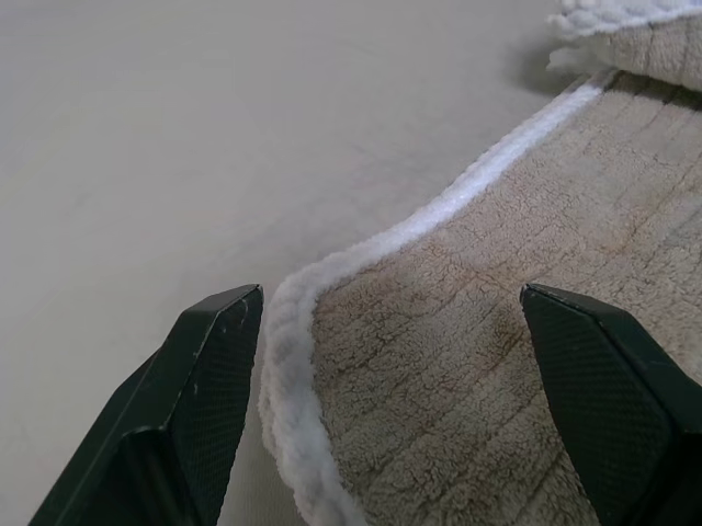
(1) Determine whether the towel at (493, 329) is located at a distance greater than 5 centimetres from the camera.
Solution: yes
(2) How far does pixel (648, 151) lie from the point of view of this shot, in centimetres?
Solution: about 15.0 centimetres
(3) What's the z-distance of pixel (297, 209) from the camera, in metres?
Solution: about 0.181 metres
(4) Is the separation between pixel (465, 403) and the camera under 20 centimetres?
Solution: yes
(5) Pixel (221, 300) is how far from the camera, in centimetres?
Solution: about 8.5 centimetres
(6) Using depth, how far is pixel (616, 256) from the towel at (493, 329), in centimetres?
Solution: about 4.9 centimetres
